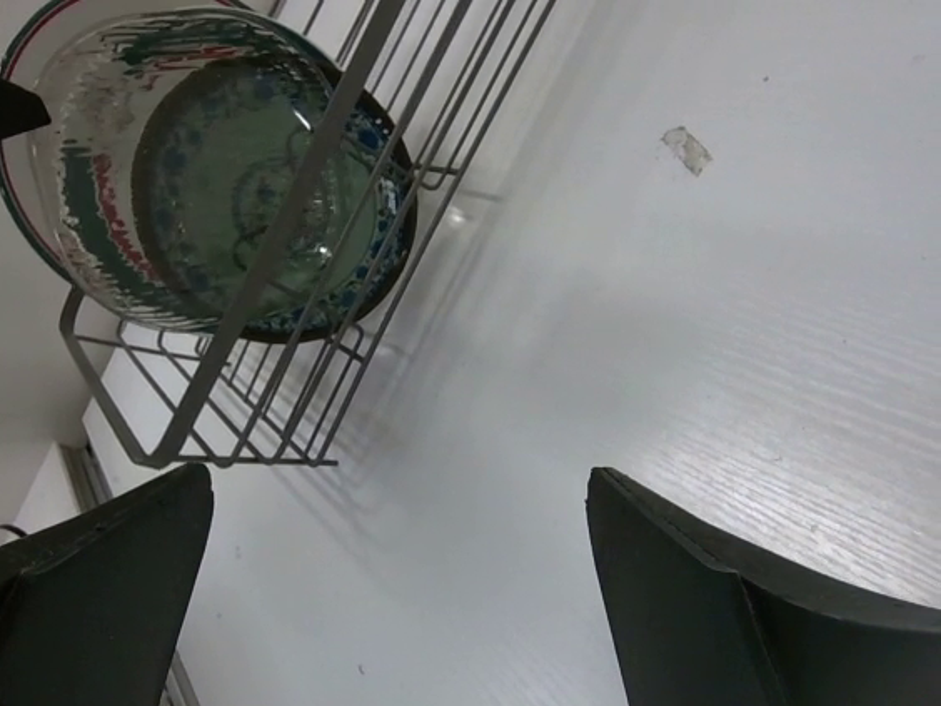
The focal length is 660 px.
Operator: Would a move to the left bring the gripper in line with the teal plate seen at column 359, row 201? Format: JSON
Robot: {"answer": true}
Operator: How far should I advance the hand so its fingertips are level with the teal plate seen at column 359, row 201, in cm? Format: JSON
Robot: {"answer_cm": 24}
